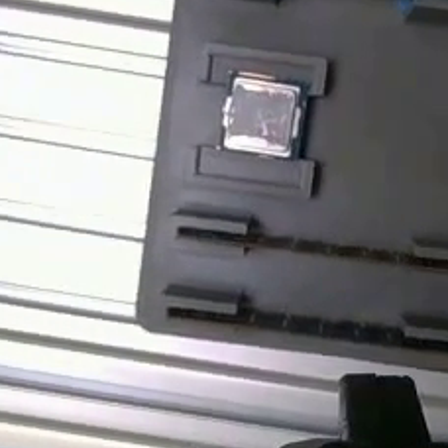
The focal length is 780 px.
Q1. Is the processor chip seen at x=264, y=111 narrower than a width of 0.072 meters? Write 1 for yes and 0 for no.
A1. 1

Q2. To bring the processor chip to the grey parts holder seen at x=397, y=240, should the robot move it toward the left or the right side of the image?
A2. right

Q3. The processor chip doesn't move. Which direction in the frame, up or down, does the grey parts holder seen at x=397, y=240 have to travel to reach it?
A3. up

